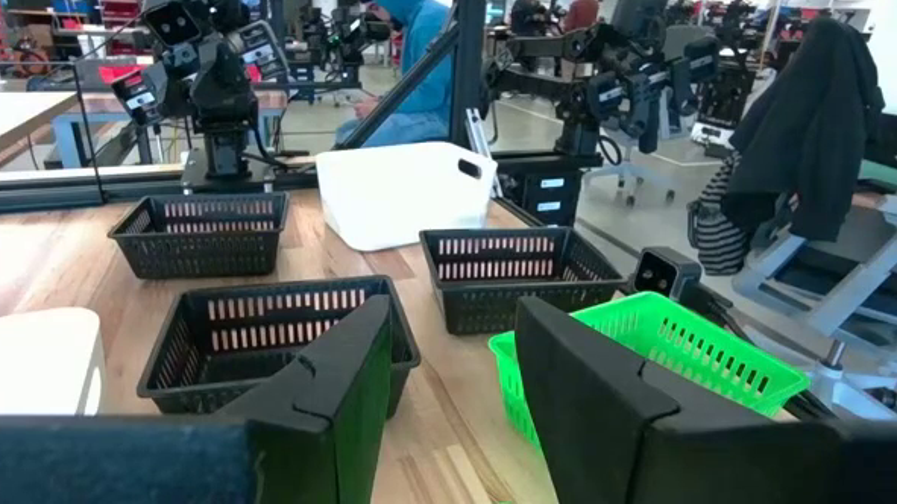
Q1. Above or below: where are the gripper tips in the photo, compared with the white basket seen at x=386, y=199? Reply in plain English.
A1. In the photo, the gripper tips are below the white basket seen at x=386, y=199.

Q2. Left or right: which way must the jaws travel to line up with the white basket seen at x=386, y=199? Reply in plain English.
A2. Relative to my fingers, the white basket seen at x=386, y=199 is on my left.

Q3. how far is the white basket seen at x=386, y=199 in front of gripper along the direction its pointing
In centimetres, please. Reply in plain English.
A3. Looking down the gripper's axis, the fingertips are behind the white basket seen at x=386, y=199 by 43.1 cm.

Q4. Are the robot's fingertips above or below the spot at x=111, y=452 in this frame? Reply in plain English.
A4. In the frame, the robot's fingertips are above the spot at x=111, y=452.

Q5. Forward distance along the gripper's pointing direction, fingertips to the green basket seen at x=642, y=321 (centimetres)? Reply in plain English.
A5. The gripper's remaining advance to be level with the green basket seen at x=642, y=321 is 22.1 cm.

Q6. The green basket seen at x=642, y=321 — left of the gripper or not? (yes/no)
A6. No.

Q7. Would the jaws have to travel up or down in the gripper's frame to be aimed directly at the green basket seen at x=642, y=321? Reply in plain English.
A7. For pointing at the green basket seen at x=642, y=321, the required vertical shift in the gripper's own frame is down.

